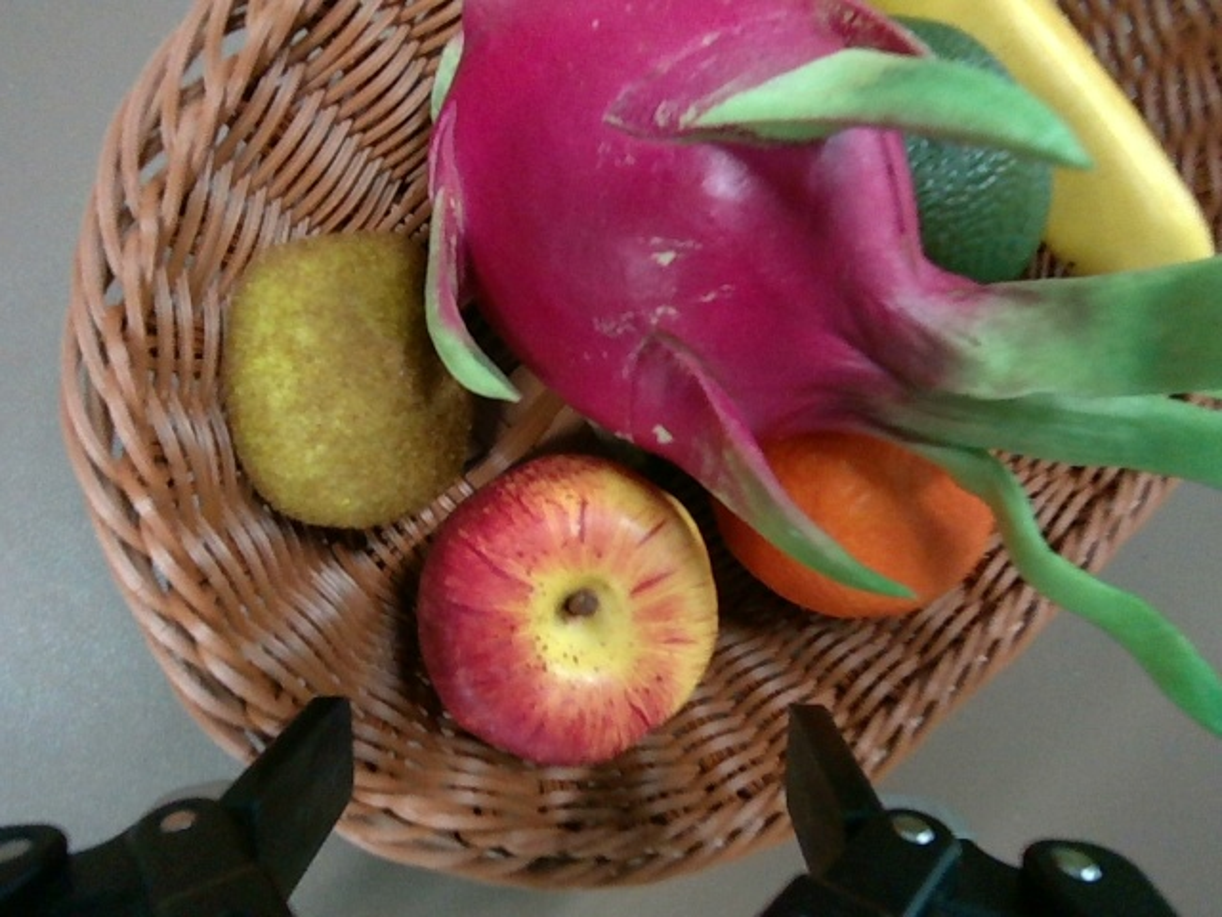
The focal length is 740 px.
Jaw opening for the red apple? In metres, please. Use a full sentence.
In reality, the red apple is 0.068 metres wide.
